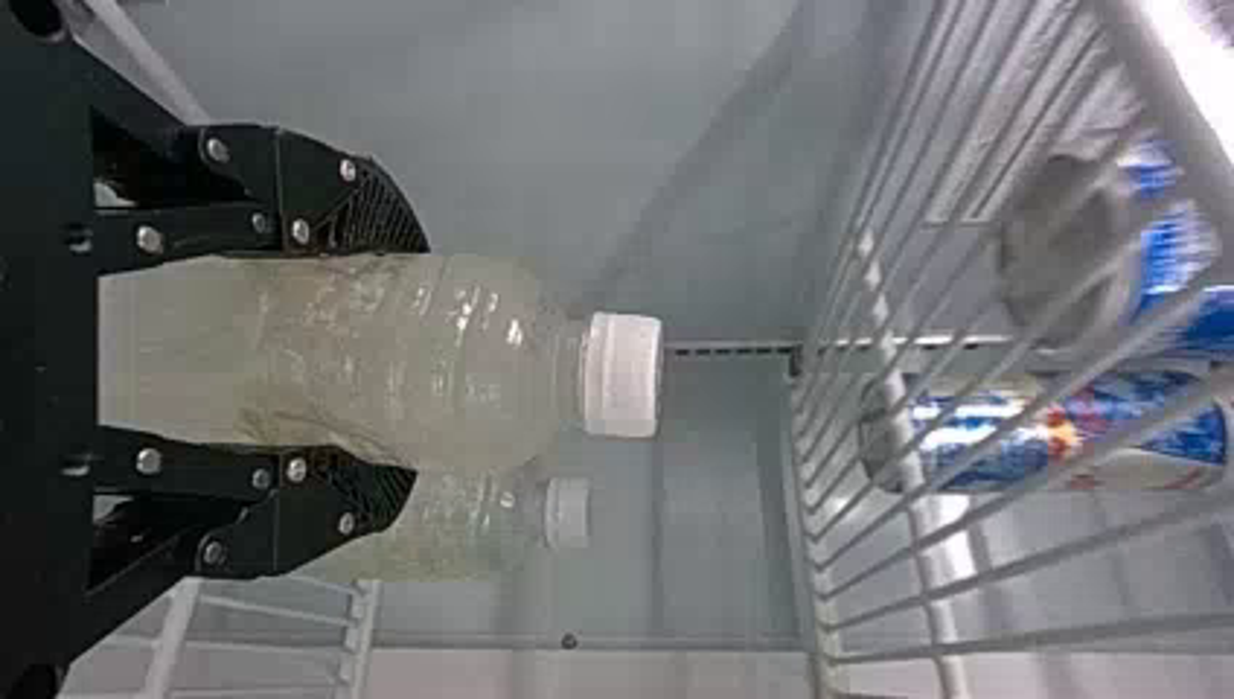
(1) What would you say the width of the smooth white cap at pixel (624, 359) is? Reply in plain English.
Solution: About 1.8 cm across.
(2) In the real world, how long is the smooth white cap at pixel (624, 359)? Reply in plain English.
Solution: around 3.0 cm
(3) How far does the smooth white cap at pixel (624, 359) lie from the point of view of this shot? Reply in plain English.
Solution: 14.9 cm from the camera.
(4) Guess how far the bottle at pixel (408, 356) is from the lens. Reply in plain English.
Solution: That's 13.8 cm.
